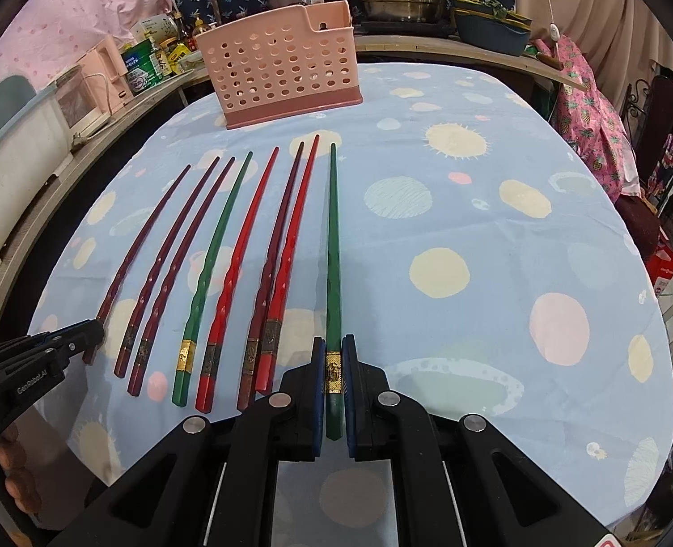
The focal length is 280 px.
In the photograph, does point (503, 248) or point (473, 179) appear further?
point (473, 179)

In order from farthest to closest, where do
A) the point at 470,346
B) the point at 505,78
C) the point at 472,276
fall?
the point at 505,78, the point at 472,276, the point at 470,346

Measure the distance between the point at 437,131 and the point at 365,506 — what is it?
0.305 meters

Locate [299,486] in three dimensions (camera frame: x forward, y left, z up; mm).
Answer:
(99, 17, -98)

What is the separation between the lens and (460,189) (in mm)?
190

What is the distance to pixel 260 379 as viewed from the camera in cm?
12.9

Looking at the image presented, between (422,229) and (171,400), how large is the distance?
18.9 cm

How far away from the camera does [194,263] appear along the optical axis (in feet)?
0.611

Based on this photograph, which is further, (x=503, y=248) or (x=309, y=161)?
(x=309, y=161)

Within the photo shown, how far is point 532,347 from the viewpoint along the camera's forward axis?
0.118 metres

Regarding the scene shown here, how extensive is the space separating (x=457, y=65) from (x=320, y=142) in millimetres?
552

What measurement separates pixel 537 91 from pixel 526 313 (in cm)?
86.3

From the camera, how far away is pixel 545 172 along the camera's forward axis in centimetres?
19.3

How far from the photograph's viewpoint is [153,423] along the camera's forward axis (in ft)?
0.396

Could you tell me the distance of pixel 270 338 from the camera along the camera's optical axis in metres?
0.142

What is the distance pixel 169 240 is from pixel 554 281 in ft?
0.954

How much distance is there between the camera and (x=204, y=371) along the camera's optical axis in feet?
0.445

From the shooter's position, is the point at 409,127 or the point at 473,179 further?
the point at 409,127

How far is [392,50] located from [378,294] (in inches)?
24.32

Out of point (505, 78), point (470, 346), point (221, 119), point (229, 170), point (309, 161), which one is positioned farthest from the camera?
point (505, 78)

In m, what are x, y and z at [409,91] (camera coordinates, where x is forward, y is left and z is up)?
(0.320, -0.103, 0.257)

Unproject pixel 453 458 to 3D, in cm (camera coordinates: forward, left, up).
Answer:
(6.2, -3.4, -5.3)

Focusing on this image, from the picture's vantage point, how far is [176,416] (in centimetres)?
12.3
